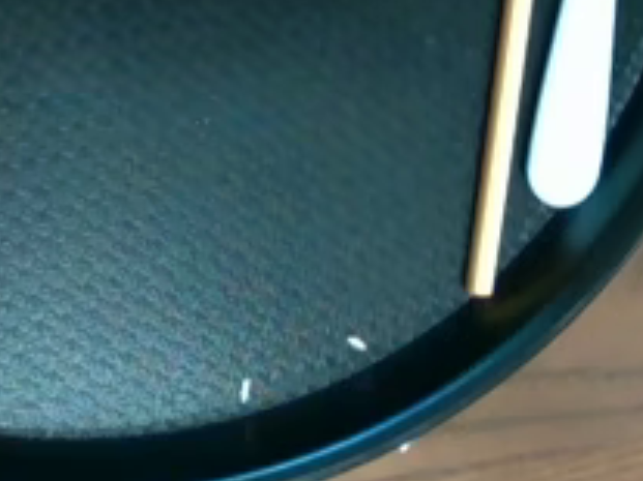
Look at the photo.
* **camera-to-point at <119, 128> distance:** 9.7 inches
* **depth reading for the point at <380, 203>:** 10.7 inches
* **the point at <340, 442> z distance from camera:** 10.5 inches
